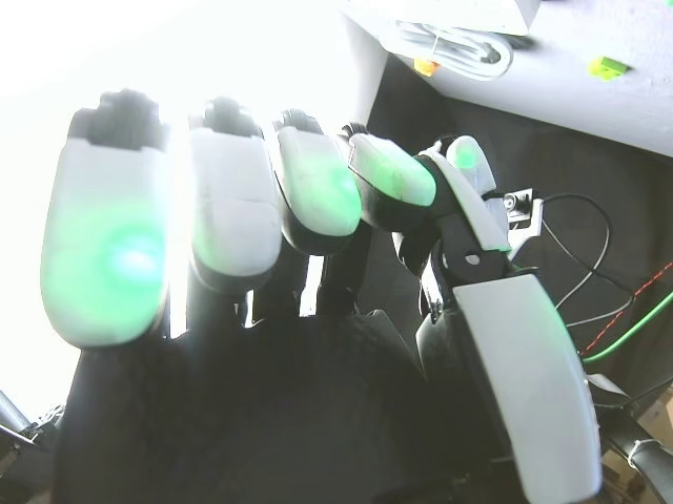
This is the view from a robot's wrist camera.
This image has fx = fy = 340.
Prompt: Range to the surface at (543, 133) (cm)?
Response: I'd estimate 75.3 cm.

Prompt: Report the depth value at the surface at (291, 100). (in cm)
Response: Close to 64.3 cm.

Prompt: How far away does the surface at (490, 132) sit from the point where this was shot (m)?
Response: 0.804 m from the camera.

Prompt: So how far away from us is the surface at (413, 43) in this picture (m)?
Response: About 0.451 m.

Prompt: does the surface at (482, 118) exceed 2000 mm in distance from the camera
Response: no

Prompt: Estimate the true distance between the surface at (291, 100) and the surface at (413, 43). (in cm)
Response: Looks like 27.5 cm.

